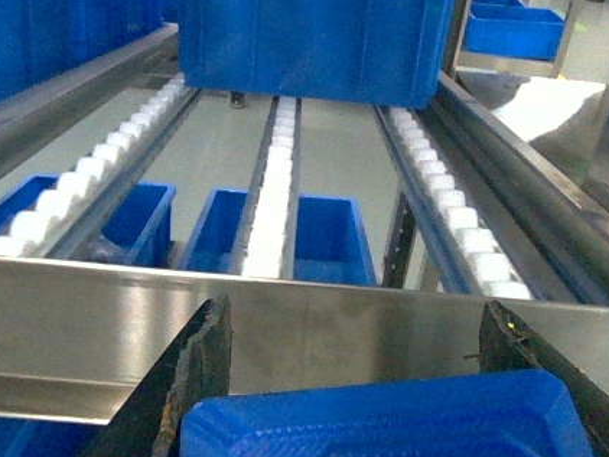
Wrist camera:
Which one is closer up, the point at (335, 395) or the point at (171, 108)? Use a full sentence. The nearer to the camera, of the point at (335, 395) and the point at (171, 108), is the point at (335, 395).
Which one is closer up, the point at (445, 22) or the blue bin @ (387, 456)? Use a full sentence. The nearer to the camera, of the point at (445, 22) and the blue bin @ (387, 456), is the blue bin @ (387, 456).
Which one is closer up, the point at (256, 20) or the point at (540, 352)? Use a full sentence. The nearer to the camera, of the point at (256, 20) and the point at (540, 352), is the point at (540, 352).
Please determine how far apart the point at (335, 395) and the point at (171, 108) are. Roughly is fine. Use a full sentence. The real-world distance between the point at (335, 395) and the point at (171, 108) is approximately 66 centimeters.
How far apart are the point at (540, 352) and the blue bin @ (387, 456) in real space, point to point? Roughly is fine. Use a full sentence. The real-world distance between the point at (540, 352) and the blue bin @ (387, 456) is approximately 5 centimeters.
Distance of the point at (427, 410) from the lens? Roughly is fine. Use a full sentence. In this image, the depth of the point at (427, 410) is roughly 6 centimeters.
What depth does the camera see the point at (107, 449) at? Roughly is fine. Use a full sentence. Along the camera's viewing axis, the point at (107, 449) is 7 centimeters out.
